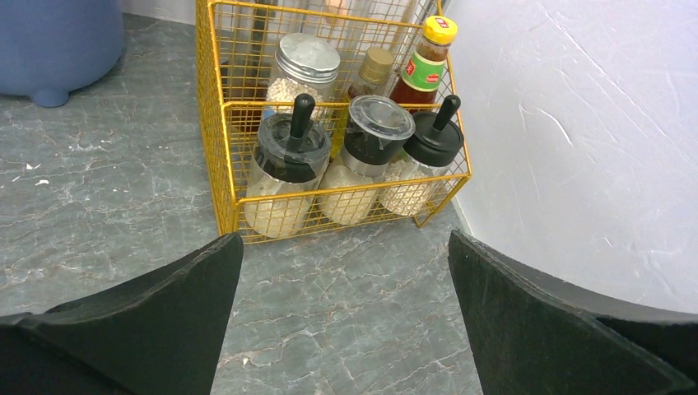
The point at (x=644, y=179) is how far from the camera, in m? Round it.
The point at (x=644, y=179) sits about 0.34 m away.
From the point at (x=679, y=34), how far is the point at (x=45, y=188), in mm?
~625 mm
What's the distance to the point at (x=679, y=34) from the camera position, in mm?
The camera is 320 mm from the point at (x=679, y=34).
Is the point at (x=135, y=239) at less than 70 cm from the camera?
Yes.
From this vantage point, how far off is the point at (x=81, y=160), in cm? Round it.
39 cm or so.
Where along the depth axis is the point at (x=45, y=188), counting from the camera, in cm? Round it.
About 36 cm.
